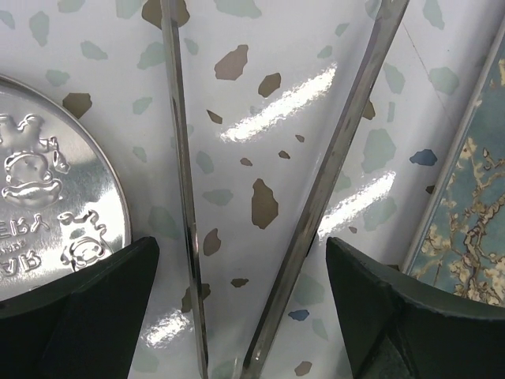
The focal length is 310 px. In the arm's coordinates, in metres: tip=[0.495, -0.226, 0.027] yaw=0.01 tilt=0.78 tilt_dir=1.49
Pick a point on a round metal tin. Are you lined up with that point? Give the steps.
Round metal tin: at (65, 220)
Spot straight below the gripper: (239, 238)
Error right in the picture ≈ -0.082 m
Error up in the picture ≈ 0.011 m
Picture right, in the arm's axes = (cos(yaw), sin(yaw)) = (cos(0.01), sin(0.01)) = (1.000, 0.010)
Picture up, in the arm's axes = (-sin(yaw), cos(yaw)) = (-0.010, 1.000)
Move = error right · picture right + error up · picture up = -0.082 · (1.000, 0.010) + 0.011 · (-0.010, 1.000) = (-0.082, 0.010) m
Goal = tip + move = (0.495, -0.226) + (-0.082, 0.010) = (0.413, -0.216) m
Length of the move = √((-0.082)² + 0.010²) = 0.083 m
Lined up (within 0.02 m)? 0.083 ≥ 0.02, so no
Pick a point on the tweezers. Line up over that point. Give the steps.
Tweezers: at (375, 54)
Spot straight below the gripper: (239, 238)
Error right in the picture ≈ 0.070 m
Error up in the picture ≈ 0.094 m
Picture right, in the arm's axes = (cos(yaw), sin(yaw)) = (cos(0.01), sin(0.01)) = (1.000, 0.010)
Picture up, in the arm's axes = (-sin(yaw), cos(yaw)) = (-0.010, 1.000)
Move = error right · picture right + error up · picture up = 0.070 · (1.000, 0.010) + 0.094 · (-0.010, 1.000) = (0.069, 0.095) m
Goal = tip + move = (0.495, -0.226) + (0.069, 0.095) = (0.564, -0.131) m
Length of the move = √(0.069² + 0.095²) = 0.117 m
Already lined up (within 0.02 m)? 0.117 ≥ 0.02, so no
